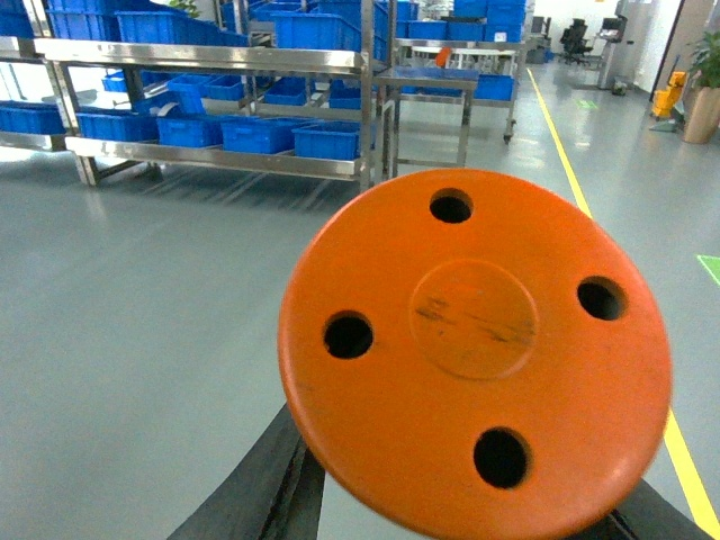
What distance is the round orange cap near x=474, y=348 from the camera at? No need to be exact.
77 millimetres.
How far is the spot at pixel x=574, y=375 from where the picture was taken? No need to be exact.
76 millimetres.
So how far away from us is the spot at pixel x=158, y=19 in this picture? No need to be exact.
2207 millimetres.
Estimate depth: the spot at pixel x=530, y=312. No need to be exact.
80 millimetres.
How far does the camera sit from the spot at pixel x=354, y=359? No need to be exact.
78 millimetres.
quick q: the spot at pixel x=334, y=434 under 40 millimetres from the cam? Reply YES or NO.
NO.
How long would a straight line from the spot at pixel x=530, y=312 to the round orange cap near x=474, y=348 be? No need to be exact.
13 millimetres.
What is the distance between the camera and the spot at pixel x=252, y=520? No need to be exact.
64 millimetres.
